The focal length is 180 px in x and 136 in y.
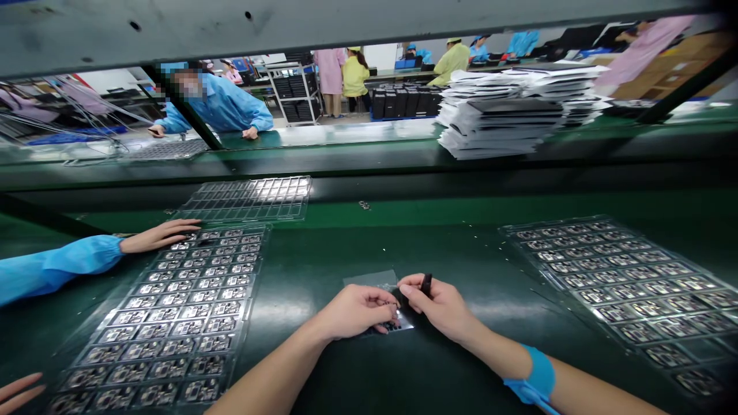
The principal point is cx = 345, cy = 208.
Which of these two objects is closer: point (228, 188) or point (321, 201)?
point (321, 201)

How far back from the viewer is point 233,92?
0.954 meters

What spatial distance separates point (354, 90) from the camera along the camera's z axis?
303.9 cm

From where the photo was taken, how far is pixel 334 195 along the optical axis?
2.019 feet

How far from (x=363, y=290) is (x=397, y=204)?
347 mm

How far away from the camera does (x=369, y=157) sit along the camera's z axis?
35.87 inches

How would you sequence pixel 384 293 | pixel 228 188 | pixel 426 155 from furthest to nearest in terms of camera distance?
pixel 426 155 → pixel 228 188 → pixel 384 293

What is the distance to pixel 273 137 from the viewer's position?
4.112ft

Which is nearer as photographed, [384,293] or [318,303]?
[384,293]

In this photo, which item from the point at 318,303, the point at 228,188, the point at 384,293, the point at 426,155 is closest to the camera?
the point at 384,293

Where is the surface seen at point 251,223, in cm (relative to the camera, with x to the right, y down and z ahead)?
(-26.2, 5.5, 51.1)

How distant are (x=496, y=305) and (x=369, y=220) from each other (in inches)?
12.60

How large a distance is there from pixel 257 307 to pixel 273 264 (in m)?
0.104

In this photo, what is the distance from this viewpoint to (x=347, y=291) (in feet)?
0.906

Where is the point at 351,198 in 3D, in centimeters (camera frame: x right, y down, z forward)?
(2.0, -4.4, 59.2)

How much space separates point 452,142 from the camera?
72.0 cm

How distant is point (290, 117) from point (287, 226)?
11.033 ft

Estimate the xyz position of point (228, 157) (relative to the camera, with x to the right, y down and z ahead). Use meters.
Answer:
(-0.610, -0.357, 0.960)

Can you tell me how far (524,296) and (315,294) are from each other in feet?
1.238

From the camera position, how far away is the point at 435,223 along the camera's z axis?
46.5 centimetres

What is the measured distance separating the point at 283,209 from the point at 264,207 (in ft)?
0.212

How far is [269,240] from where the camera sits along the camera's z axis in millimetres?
456
